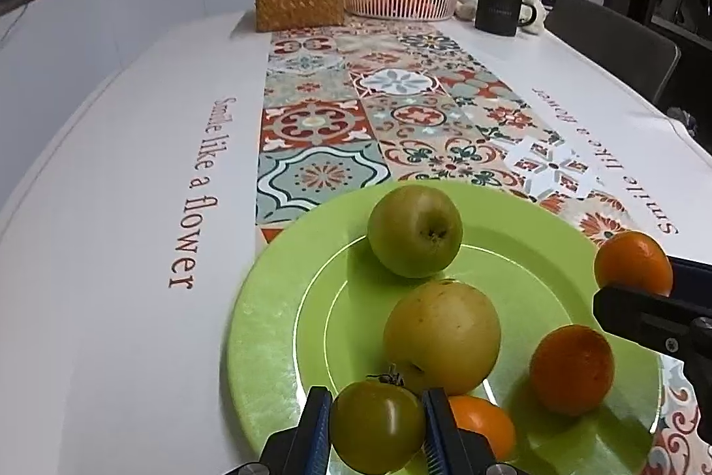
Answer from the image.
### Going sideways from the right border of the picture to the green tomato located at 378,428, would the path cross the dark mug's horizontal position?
yes

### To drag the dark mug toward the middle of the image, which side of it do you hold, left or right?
left

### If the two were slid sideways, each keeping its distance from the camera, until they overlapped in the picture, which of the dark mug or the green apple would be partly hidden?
the dark mug

